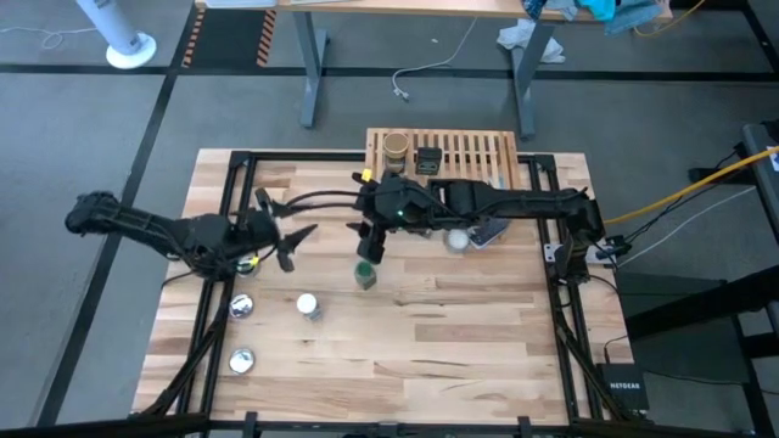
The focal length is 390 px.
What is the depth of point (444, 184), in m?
0.650
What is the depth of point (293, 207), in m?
0.811
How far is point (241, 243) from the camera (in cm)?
76.8
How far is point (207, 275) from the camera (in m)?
0.921
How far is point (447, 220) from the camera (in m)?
0.614
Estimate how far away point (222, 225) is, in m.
0.699
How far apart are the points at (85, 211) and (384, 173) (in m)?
0.623
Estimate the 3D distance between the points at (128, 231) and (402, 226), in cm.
61.2
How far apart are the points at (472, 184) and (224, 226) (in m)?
0.450
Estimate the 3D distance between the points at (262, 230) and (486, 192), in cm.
41.1
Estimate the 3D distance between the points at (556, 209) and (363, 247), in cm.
33.0
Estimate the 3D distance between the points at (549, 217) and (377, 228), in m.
0.300
